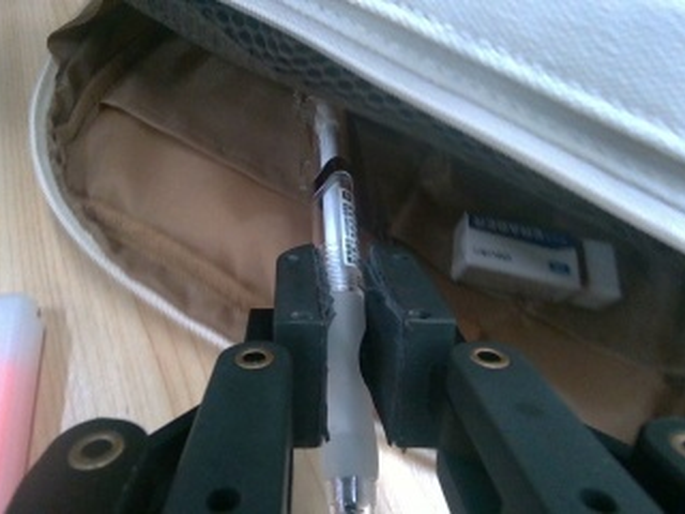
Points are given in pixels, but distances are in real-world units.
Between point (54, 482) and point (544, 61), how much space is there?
0.091 metres

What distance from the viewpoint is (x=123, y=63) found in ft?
0.535

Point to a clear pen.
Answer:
(341, 281)

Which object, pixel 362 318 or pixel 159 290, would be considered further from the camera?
pixel 159 290

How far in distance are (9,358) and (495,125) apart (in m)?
0.132

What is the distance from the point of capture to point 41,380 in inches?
5.02

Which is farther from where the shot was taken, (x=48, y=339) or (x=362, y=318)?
(x=48, y=339)

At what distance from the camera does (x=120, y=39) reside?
0.531ft

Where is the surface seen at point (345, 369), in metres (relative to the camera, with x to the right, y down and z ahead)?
(0.000, 0.021, 0.088)

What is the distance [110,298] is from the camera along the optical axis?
0.140 metres

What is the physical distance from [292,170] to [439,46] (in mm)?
77

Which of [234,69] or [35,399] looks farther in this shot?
[234,69]

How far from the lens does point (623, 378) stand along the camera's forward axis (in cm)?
13.0

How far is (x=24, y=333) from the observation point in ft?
0.402

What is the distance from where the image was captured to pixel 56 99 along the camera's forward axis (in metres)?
0.147

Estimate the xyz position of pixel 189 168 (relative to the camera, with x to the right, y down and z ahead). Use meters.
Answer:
(-0.051, -0.030, 0.151)

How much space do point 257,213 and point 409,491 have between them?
0.296 feet

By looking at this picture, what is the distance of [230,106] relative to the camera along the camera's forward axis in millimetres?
160

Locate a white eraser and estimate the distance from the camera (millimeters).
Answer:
[525, 258], 133 millimeters
